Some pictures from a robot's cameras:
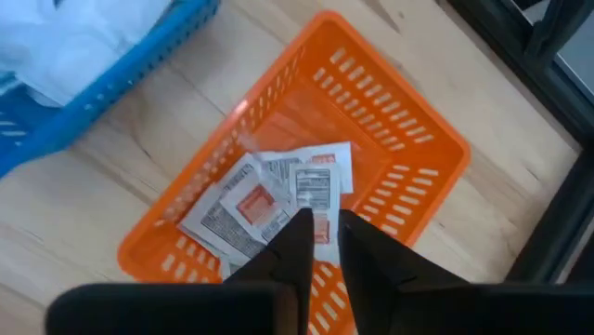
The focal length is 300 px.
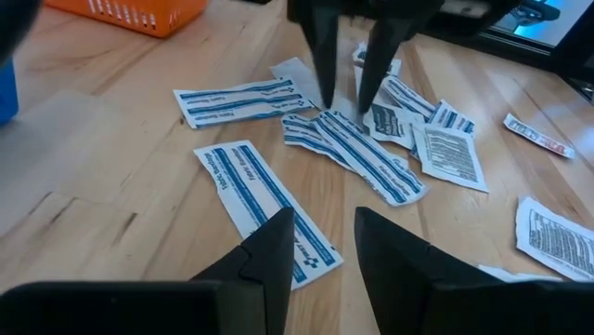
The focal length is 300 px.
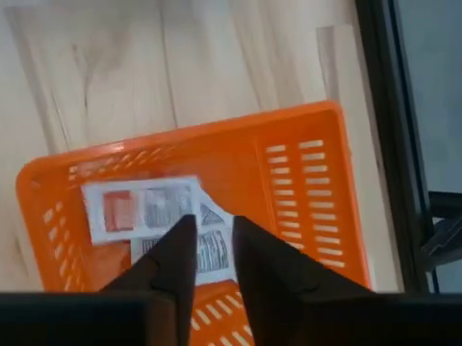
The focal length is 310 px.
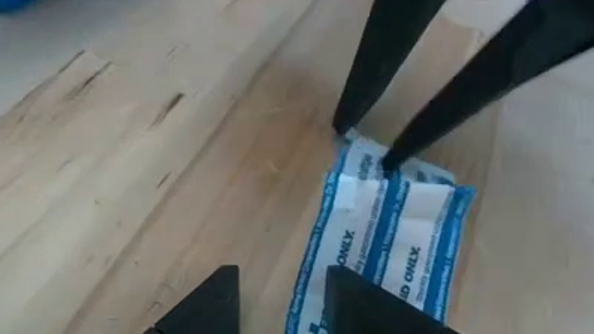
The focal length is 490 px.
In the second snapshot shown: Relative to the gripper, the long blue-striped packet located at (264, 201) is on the left.
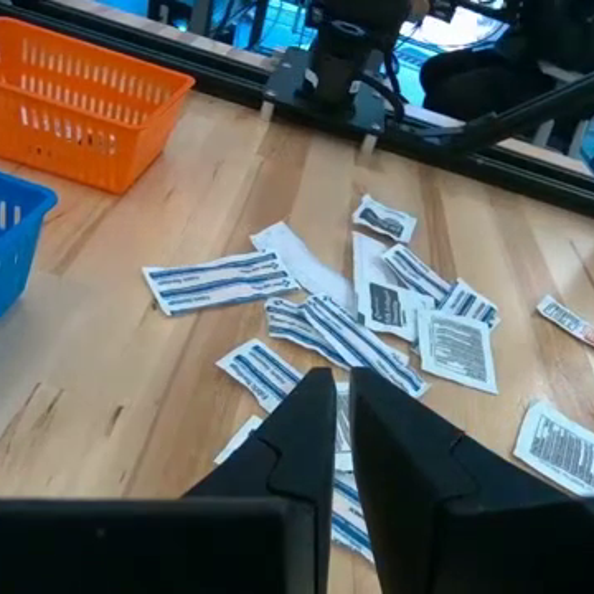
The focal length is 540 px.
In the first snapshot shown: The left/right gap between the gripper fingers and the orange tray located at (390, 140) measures 0.051 meters to the right.
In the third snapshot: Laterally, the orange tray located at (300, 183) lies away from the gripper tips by 0.061 meters to the right.
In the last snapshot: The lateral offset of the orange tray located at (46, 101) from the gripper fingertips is 0.161 meters to the left.
